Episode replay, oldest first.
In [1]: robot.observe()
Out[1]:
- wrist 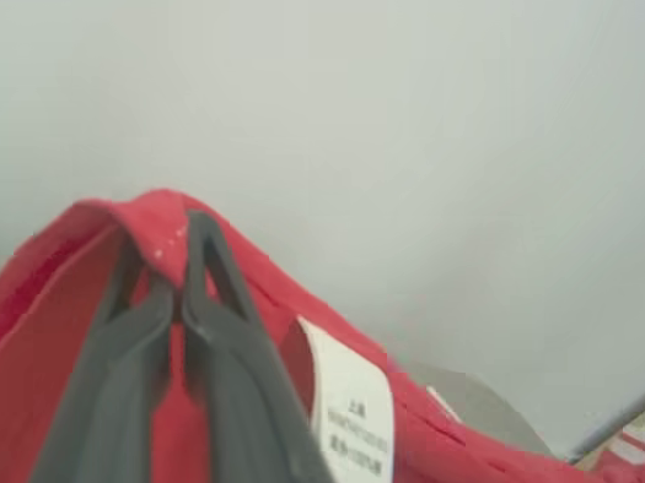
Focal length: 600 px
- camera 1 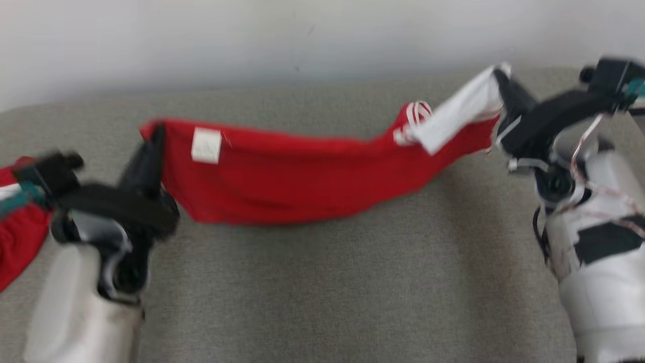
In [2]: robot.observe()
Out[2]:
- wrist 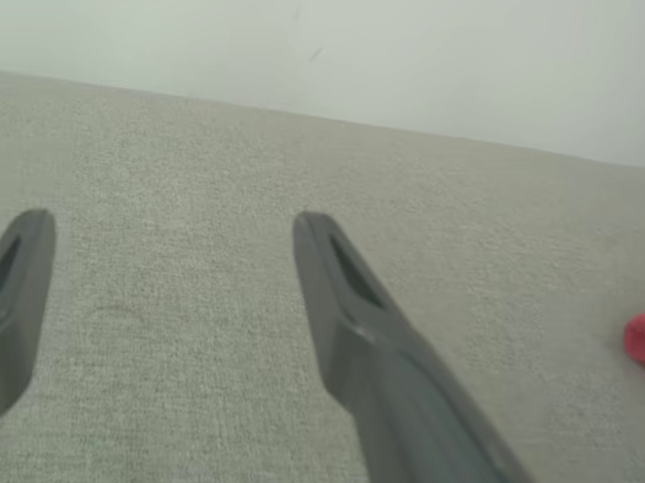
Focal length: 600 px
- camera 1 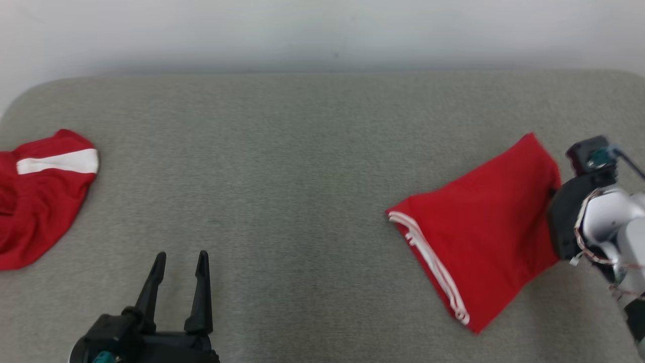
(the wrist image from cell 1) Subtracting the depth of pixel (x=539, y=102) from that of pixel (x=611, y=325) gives 426 millimetres.
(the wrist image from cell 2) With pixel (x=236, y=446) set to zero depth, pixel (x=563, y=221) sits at 220 millimetres.
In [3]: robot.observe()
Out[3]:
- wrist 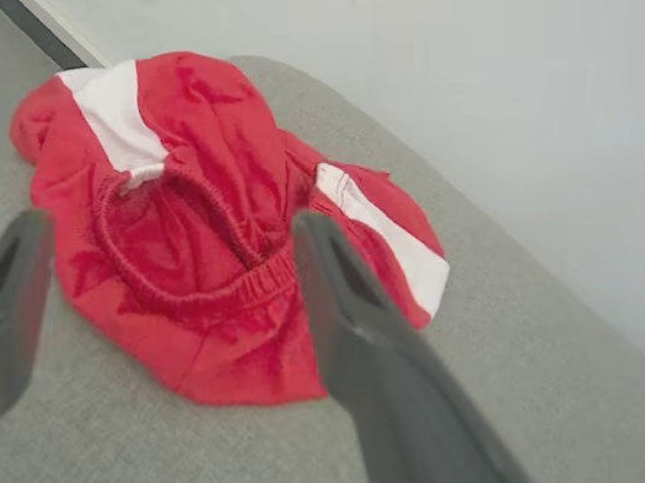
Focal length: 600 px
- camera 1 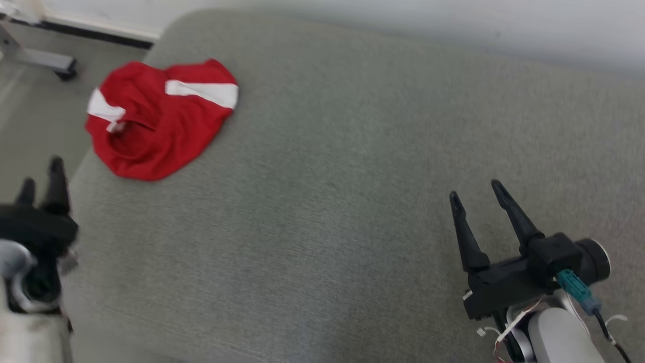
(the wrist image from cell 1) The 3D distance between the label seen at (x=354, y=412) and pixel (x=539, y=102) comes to 689 millimetres.
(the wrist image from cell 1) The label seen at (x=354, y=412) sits 130 millimetres from the camera.
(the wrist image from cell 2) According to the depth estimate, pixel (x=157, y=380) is 207 millimetres from the camera.
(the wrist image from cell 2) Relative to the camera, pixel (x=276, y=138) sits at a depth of 406 millimetres.
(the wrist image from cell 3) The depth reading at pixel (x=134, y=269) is 245 millimetres.
